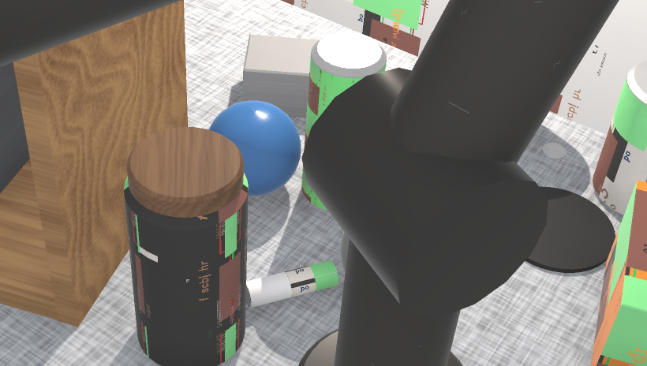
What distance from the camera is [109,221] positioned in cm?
64.7

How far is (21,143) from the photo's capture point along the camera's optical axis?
0.723 m

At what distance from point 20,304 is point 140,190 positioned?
0.175 meters

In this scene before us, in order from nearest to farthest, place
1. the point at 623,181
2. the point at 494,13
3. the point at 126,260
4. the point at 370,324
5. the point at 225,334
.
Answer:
the point at 494,13, the point at 370,324, the point at 225,334, the point at 126,260, the point at 623,181

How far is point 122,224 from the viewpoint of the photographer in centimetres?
67.2

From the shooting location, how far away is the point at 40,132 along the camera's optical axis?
533 millimetres

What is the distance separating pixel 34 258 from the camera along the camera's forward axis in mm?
665

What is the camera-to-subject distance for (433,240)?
16.57 inches

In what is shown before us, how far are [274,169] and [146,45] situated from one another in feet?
0.444

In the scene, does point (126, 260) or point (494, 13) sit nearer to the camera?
point (494, 13)

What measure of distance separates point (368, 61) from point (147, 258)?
0.211 metres

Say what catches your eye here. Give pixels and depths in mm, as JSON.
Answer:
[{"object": "coaster", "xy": [572, 234], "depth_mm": 734}, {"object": "block", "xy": [278, 72], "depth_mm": 796}, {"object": "coin", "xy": [554, 151], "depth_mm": 812}, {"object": "ball", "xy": [262, 143], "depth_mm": 699}]

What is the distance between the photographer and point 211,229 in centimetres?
53.4

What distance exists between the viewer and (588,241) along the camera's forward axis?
0.729 m

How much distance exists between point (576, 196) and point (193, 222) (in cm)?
36.3

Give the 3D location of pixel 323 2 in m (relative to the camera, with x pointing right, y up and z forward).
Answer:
(-0.001, 0.250, 1.336)

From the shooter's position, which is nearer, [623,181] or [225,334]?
[225,334]

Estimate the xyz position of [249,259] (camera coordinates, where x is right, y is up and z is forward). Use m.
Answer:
(-0.053, -0.056, 0.697)
